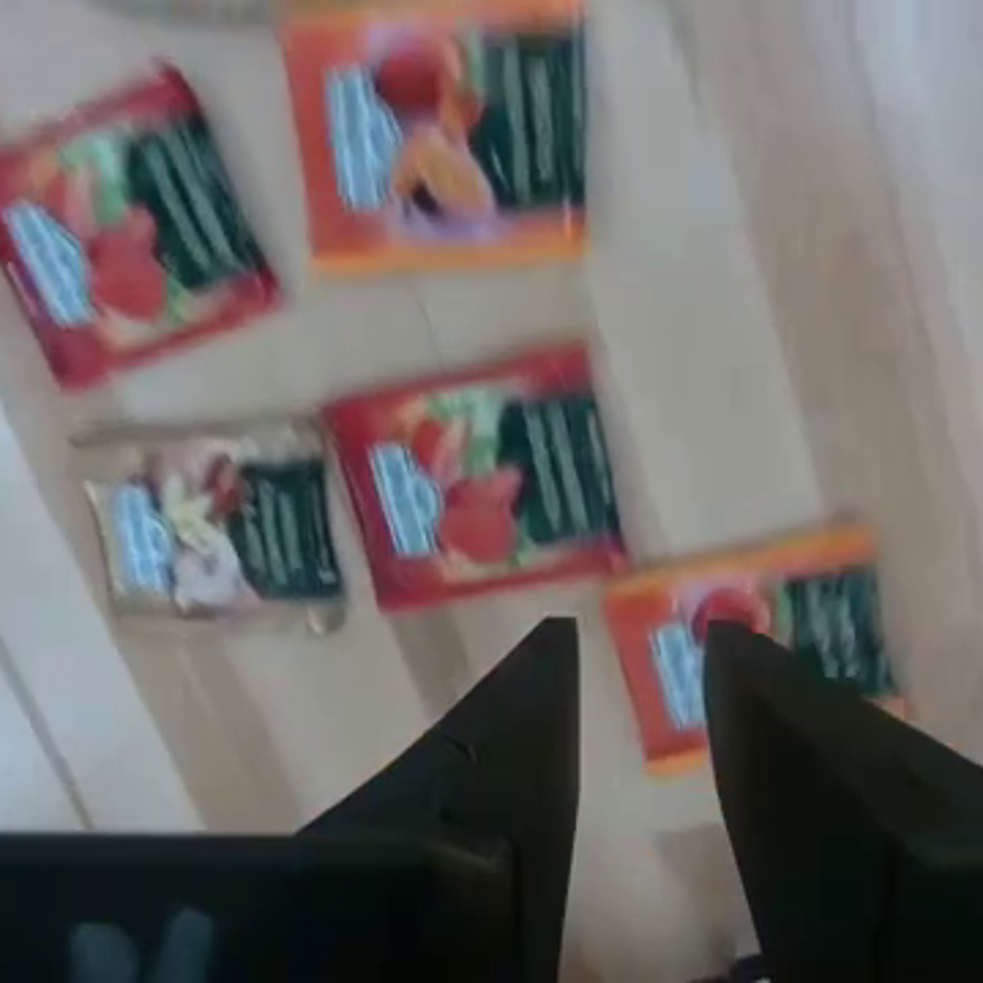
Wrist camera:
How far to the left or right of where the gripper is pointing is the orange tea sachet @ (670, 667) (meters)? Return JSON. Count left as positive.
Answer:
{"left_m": -0.022}
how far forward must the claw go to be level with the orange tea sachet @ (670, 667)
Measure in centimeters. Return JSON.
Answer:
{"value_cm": 12.9}
